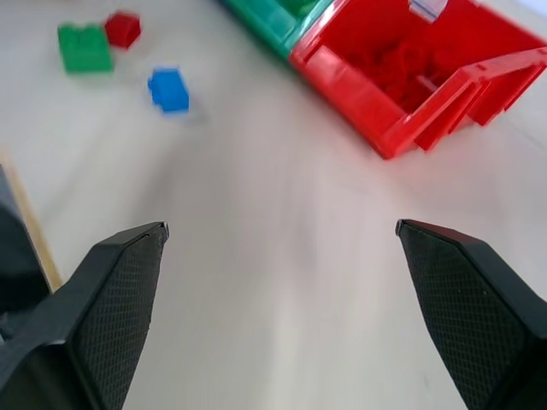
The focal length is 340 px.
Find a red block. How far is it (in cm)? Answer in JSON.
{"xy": [122, 26], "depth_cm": 27.1}
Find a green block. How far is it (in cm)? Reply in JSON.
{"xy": [84, 46], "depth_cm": 24.4}
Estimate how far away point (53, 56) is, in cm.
26.0
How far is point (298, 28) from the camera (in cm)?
26.9
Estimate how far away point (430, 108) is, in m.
0.21
